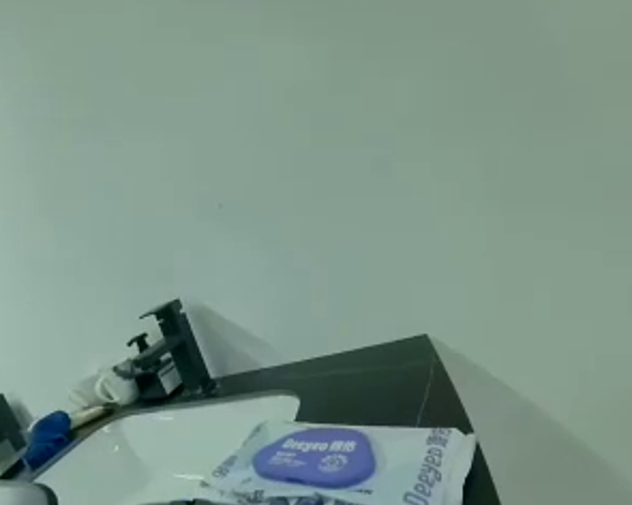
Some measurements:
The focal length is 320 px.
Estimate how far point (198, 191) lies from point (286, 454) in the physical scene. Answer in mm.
About 452 millimetres.
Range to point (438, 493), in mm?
180 millimetres, roughly.
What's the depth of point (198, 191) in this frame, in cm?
The depth is 54.9 centimetres.
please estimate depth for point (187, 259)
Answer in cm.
56.2 centimetres from the camera.
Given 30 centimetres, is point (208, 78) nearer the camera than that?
Nope.
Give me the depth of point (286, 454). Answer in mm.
245 millimetres.
